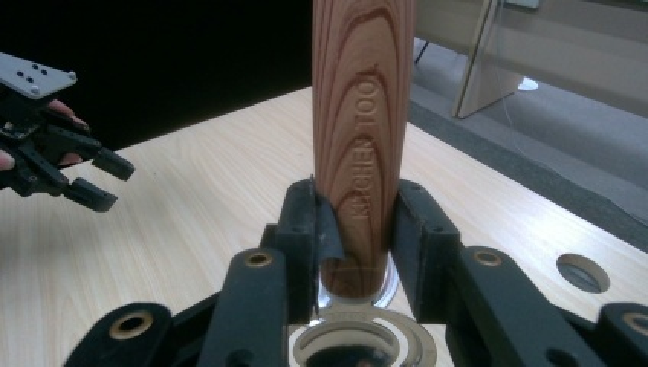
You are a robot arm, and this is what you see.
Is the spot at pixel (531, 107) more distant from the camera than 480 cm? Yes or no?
No
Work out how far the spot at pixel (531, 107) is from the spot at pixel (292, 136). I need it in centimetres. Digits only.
194.6
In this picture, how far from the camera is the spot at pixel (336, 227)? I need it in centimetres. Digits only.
9.2
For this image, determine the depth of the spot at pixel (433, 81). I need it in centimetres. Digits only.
218.9
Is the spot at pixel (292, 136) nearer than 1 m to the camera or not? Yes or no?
Yes
